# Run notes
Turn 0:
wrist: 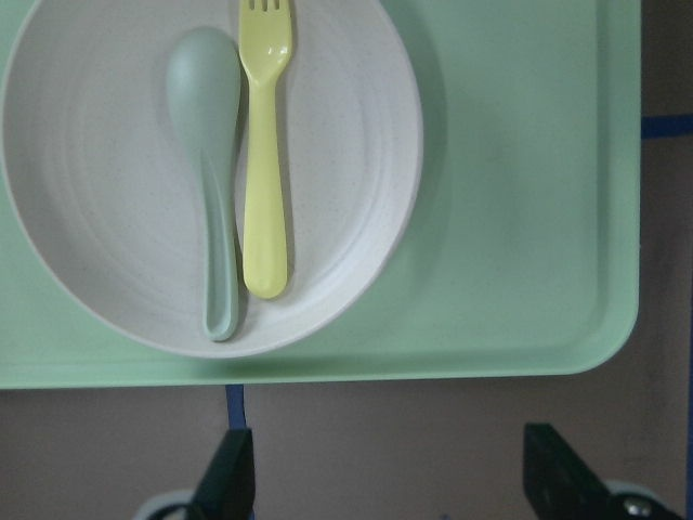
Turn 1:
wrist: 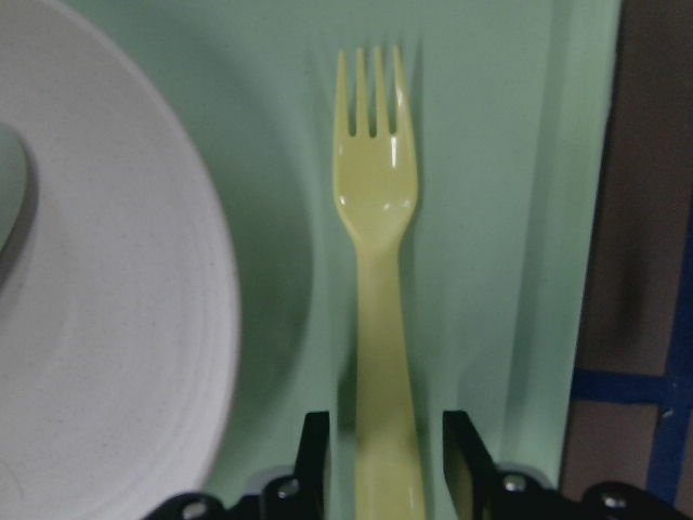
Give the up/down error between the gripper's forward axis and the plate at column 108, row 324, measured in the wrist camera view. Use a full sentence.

Aligning the fingers with the plate at column 108, row 324, as seen in the wrist camera, takes a vertical move of 3.6cm up.

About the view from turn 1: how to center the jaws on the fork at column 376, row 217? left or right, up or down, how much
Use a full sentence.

Centering the claw on the fork at column 376, row 217 means moving it 0.3cm left and 7.2cm up.

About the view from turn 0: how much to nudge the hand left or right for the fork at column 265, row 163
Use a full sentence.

I need to move sideways to line up with the fork at column 265, row 163, and the move is 5.3cm left.

